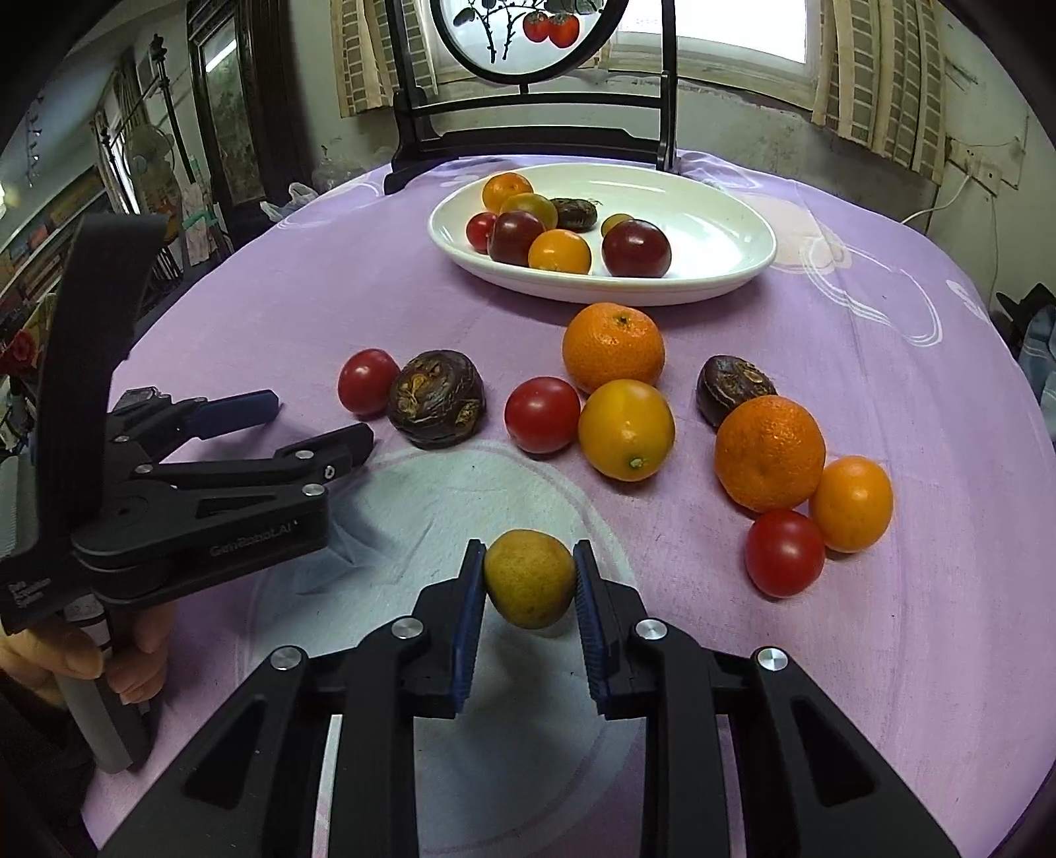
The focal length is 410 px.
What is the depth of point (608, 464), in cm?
14.0
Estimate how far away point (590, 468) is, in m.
0.161
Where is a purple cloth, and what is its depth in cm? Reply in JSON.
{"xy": [264, 311], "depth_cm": 27.1}
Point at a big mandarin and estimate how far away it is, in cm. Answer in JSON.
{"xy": [612, 347], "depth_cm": 15.7}
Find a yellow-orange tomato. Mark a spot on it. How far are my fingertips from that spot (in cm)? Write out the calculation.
Where the fingertips would meet: pixel (533, 561), depth ≈ 12.9 cm
Yellow-orange tomato: pixel (626, 429), depth ≈ 13.4 cm
Ahead = object depth - fingertip depth = 13.4 - 12.9 = 0.5 cm
Right of the fingertips ≈ 3.1 cm
Down from the fingertips ≈ -4.3 cm
Total distance = sqrt(ahead^2 + right^2 + down^2) = sqrt(0.5^2 + 3.1^2 + (-4.3)^2) = 5.3 cm
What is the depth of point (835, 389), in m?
0.177
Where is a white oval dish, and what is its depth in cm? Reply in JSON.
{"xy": [713, 218], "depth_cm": 28.1}
